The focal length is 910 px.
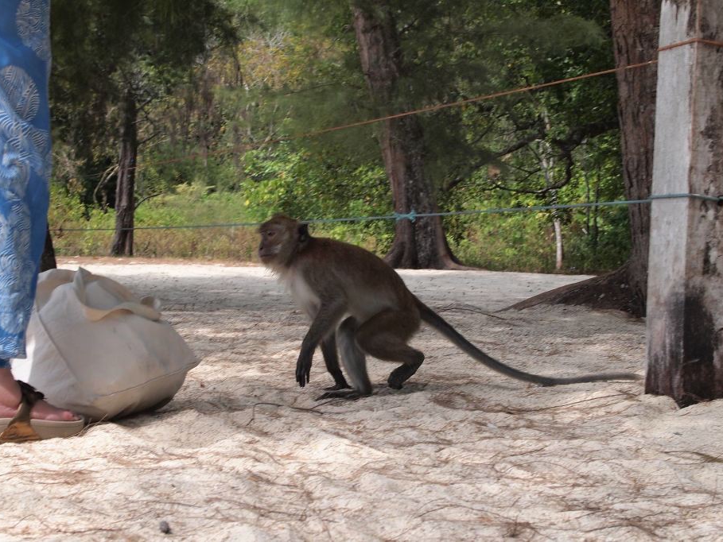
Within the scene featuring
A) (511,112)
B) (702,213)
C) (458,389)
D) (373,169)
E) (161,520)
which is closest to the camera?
(161,520)

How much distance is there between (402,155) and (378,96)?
118cm

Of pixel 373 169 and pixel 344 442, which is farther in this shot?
pixel 373 169

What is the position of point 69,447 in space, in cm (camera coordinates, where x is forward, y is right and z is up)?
(331, -106, -64)

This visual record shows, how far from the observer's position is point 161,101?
75.8ft

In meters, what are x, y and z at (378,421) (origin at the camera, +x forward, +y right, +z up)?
(4.05, 0.07, -0.67)

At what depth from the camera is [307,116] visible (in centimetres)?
1554

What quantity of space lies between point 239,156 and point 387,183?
915cm

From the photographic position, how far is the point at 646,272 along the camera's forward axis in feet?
25.1

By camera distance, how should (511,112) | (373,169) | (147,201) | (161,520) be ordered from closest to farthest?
(161,520), (511,112), (373,169), (147,201)

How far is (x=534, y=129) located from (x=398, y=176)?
12.8 feet

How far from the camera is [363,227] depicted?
2102 centimetres

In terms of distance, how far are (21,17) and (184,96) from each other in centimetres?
1702

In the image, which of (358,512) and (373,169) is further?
(373,169)

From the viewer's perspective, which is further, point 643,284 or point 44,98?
point 643,284

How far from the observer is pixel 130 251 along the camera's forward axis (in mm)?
20756

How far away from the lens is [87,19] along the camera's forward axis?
889 centimetres

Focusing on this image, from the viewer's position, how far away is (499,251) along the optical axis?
66.2 ft

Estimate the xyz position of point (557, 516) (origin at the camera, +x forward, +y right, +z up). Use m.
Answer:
(2.73, 0.59, -0.74)

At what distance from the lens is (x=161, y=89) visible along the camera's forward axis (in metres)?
22.9

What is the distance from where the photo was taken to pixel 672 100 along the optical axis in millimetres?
4084

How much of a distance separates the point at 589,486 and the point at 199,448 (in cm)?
144

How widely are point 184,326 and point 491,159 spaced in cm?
971
